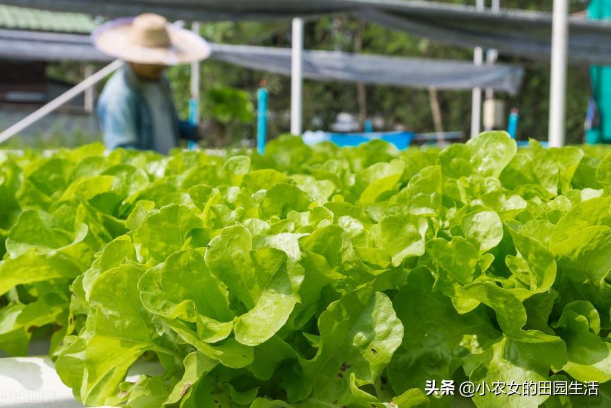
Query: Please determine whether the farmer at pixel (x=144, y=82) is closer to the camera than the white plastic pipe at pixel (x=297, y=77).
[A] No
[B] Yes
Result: [B] Yes
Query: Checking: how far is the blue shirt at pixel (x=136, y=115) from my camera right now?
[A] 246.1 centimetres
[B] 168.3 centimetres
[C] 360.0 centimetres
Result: [C] 360.0 centimetres
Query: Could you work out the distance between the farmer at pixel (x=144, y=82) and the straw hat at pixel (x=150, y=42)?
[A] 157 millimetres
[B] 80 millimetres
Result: [A] 157 millimetres
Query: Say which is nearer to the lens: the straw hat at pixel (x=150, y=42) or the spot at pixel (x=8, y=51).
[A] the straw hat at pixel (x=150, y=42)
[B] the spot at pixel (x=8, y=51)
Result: [A] the straw hat at pixel (x=150, y=42)
